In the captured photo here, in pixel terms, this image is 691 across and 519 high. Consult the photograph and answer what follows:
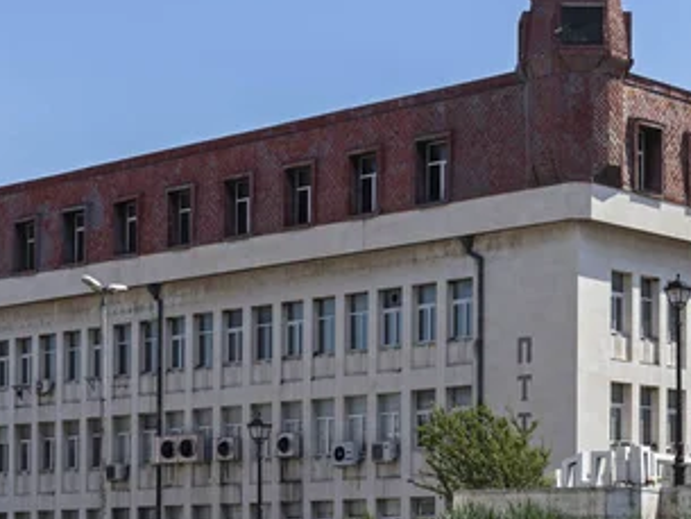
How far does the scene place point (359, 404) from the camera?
62.1 metres

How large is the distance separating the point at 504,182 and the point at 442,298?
3989 millimetres

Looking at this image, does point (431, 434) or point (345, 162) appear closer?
point (431, 434)

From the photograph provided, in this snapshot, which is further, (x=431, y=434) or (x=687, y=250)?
(x=687, y=250)

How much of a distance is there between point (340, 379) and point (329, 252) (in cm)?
373

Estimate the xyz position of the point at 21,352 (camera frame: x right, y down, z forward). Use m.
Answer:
(-11.21, 3.21, 73.75)

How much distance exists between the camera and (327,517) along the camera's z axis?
62.3m

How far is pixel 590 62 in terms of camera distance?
2195 inches

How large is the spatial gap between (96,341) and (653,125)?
21.9 meters

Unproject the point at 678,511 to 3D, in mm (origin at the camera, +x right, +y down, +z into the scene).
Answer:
(5933, 4484, 38345)

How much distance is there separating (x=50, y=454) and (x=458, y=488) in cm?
2813

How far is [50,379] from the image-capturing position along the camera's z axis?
72.3 m

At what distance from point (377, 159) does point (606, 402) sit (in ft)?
32.9

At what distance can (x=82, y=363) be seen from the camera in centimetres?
7103

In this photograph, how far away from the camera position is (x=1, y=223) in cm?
7377

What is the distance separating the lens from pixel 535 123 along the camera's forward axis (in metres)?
56.3

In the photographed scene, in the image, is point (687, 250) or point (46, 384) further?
point (46, 384)

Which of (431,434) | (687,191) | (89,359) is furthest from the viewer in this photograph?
(89,359)

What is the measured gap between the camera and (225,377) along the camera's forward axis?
66.0m

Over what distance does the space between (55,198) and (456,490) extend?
30362 millimetres

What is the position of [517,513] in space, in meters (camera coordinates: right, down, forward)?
(2.24, 3.30, 27.92)

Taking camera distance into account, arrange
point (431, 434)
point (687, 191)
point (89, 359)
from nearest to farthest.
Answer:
point (431, 434)
point (687, 191)
point (89, 359)

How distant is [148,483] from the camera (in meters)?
68.1
